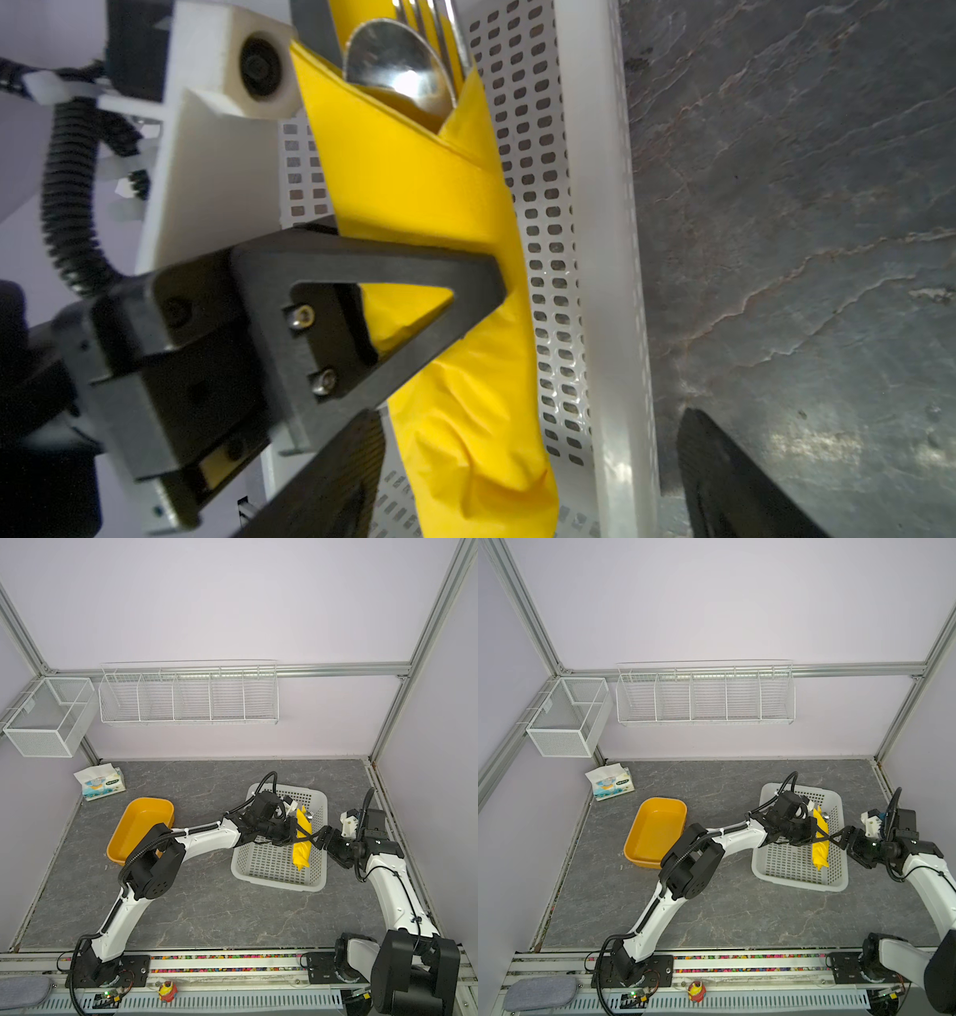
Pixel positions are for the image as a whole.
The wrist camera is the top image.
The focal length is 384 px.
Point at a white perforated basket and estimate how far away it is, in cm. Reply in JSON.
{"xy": [597, 151], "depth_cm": 9.2}
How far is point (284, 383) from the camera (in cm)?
11.2
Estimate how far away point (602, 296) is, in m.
0.092
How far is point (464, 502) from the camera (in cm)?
12.9
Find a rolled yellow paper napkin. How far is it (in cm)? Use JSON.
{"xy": [449, 181], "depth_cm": 11.4}
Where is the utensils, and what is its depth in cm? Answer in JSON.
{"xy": [408, 56], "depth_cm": 11.4}
